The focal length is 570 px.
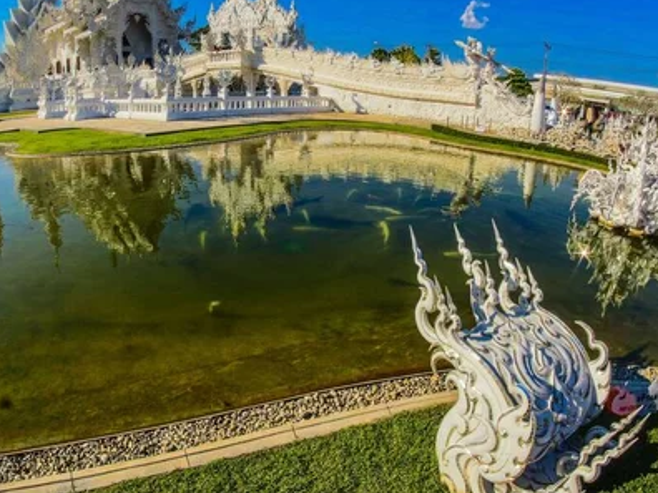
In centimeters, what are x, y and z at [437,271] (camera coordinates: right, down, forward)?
(228, 51, 1252)

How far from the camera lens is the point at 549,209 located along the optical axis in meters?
18.5

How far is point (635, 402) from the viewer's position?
7095 millimetres

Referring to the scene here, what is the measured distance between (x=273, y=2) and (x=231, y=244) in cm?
4823

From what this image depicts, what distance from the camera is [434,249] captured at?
13.7 meters

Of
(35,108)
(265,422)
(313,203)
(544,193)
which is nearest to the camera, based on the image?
(265,422)

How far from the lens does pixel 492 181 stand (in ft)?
71.6

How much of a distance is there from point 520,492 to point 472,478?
1.31 ft

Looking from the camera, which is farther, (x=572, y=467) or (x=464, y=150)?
(x=464, y=150)

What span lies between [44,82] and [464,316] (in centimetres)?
3399

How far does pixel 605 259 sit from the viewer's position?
47.0 ft

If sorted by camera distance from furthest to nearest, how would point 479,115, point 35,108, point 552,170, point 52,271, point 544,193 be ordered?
point 35,108
point 479,115
point 552,170
point 544,193
point 52,271

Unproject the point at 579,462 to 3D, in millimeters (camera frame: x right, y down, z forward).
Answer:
(2238, 1941, 5572)

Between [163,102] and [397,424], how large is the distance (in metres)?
28.3

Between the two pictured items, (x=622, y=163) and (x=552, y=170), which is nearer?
(x=622, y=163)

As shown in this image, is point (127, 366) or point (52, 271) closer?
point (127, 366)

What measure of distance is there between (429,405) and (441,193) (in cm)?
1276

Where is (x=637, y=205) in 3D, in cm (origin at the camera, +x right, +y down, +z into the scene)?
(805, -113, 1596)

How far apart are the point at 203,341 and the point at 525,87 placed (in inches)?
2336

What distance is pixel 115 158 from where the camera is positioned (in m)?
22.1

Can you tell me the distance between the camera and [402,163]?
23786mm

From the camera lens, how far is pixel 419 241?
14.3 metres

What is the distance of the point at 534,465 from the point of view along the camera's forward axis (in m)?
5.64
